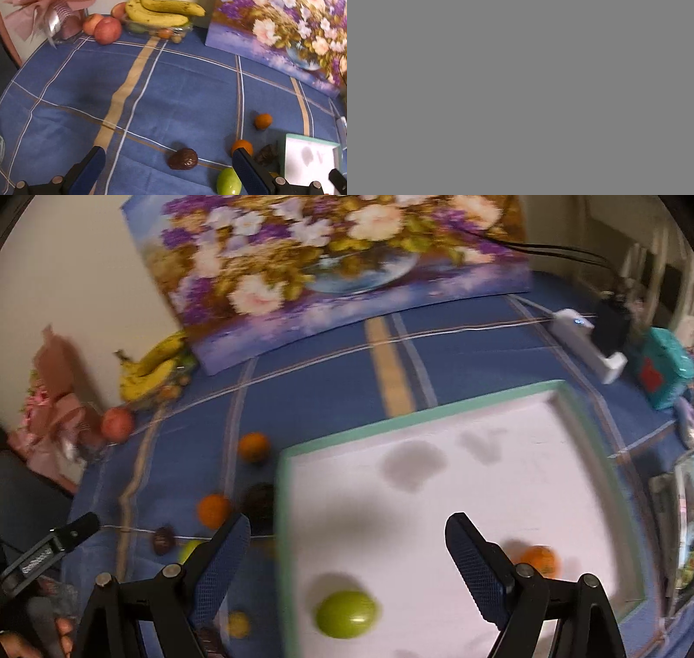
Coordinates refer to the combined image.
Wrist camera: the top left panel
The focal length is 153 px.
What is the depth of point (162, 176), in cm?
21.0
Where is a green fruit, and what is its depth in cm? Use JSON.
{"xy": [228, 183], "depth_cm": 17.9}
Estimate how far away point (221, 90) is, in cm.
29.9
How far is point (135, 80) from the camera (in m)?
0.300
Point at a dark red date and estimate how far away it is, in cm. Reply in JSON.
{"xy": [183, 159], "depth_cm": 20.3}
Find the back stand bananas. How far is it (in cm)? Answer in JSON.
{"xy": [162, 9], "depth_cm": 33.9}
